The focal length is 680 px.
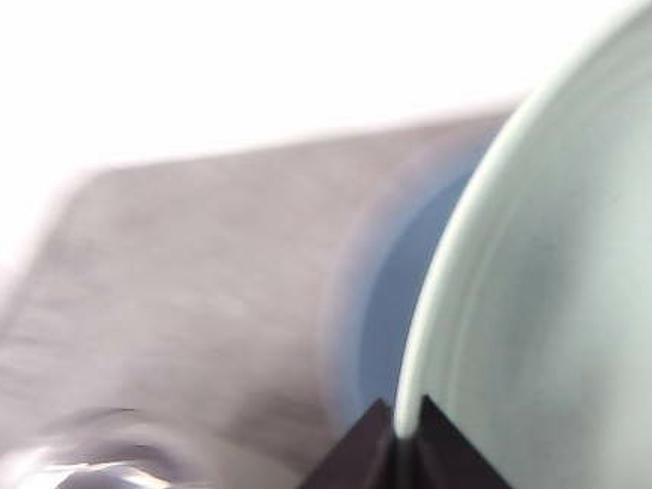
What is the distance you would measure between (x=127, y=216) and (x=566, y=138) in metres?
0.798

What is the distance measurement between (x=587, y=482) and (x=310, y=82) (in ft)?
1.846

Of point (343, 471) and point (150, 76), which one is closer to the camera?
point (343, 471)

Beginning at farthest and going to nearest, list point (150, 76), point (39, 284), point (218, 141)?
1. point (39, 284)
2. point (218, 141)
3. point (150, 76)

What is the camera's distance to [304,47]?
626 mm

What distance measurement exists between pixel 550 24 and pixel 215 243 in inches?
15.75

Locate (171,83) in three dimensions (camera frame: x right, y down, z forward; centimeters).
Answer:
(-16.2, -17.1, 75.4)

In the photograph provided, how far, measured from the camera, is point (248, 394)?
1.914ft

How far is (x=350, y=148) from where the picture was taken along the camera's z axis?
681 millimetres

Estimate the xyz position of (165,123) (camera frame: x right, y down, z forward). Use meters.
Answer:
(-0.186, -0.142, 0.829)

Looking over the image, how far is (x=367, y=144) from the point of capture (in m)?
0.669

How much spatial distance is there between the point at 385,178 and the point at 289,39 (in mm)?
150

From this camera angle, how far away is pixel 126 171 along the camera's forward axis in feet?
3.098

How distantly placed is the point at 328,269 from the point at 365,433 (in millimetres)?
510

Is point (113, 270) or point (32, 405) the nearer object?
point (32, 405)

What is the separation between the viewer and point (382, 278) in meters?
0.306

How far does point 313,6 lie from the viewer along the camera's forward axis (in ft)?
1.899

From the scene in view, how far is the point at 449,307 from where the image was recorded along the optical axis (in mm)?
121

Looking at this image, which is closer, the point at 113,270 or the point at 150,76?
the point at 150,76

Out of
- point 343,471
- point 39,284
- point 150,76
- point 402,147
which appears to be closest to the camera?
point 343,471

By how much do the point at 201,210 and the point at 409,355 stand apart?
27.26 inches

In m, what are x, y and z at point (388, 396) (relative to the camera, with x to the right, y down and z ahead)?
(0.030, 0.072, 0.322)

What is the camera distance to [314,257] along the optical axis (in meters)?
0.627
